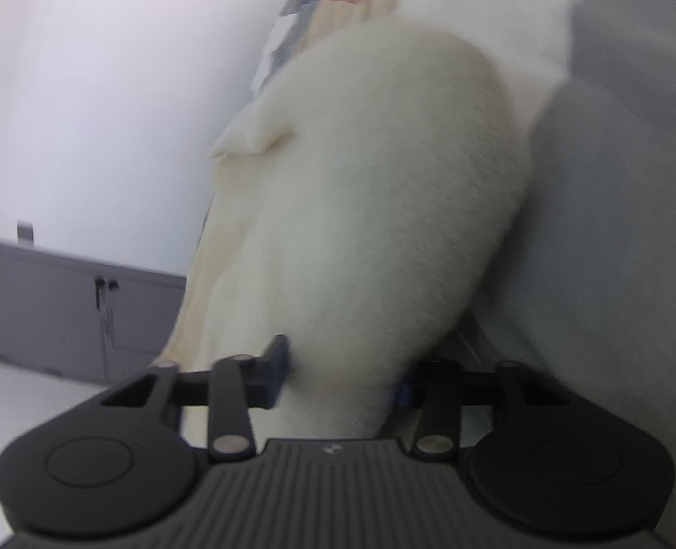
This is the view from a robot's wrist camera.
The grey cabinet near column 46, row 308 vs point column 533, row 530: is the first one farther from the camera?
yes
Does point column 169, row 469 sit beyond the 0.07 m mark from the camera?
no
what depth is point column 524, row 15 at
Approximately 0.121 m.
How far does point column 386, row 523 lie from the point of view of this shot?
Somewhere near 0.041 m.
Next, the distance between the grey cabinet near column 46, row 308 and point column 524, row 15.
The distance is about 1.997 m.
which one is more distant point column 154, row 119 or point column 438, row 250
Point column 154, row 119, by depth.
